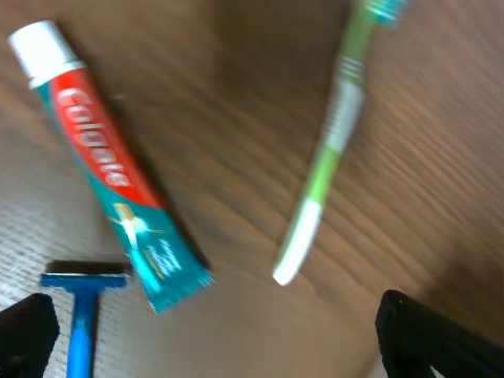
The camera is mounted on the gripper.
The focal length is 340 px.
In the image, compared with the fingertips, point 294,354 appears lower.
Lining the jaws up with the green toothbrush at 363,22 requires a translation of 9.0 centimeters to the right and 7.3 centimeters up.
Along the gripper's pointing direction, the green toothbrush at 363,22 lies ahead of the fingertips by 14.8 centimeters.
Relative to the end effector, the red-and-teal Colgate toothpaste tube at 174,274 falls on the left.
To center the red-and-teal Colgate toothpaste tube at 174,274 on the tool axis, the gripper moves 1.7 centimeters to the left and 4.4 centimeters down.
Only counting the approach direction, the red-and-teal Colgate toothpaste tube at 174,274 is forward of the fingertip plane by 6.8 centimeters.
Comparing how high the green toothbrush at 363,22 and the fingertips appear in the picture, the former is higher.
